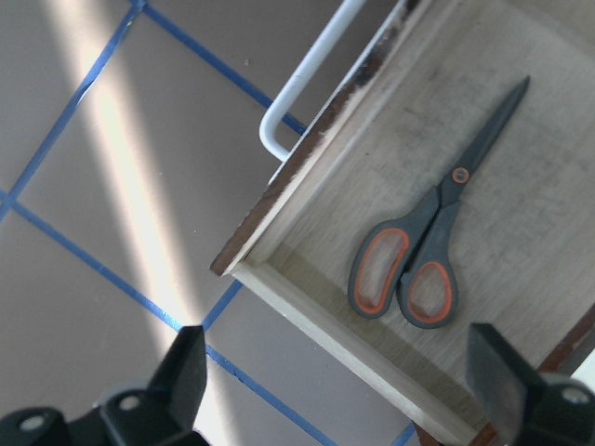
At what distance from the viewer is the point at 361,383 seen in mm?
450

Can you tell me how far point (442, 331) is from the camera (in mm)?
312

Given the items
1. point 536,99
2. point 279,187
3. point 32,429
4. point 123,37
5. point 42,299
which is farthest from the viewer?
point 42,299

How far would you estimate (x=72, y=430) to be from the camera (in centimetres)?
9.1

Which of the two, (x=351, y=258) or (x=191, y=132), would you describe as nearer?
(x=351, y=258)

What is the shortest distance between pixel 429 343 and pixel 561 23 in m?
0.236

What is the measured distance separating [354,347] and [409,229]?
0.091m

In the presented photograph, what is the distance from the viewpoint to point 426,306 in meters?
0.309

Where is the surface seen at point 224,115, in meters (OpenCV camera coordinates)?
(-0.078, -0.103, 0.421)

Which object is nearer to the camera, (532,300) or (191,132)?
(532,300)

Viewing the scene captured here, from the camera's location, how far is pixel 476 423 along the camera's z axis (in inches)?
12.33

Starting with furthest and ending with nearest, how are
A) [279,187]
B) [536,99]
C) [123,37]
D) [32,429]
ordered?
[123,37] → [536,99] → [279,187] → [32,429]

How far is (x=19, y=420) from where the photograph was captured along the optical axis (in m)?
0.089

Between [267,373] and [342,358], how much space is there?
0.190 meters

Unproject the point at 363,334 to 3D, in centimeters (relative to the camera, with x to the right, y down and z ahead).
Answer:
(4.2, 8.3, 31.9)

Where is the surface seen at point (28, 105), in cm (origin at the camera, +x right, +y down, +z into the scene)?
(-27.4, -11.5, 42.7)

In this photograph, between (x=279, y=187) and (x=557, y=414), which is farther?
(x=279, y=187)

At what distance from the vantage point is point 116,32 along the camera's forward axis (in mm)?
415

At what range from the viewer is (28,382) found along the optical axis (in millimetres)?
464

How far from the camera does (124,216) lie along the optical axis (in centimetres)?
43.7

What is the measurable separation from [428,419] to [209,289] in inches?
9.69

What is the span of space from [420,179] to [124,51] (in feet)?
1.012

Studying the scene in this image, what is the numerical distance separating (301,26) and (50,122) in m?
0.263
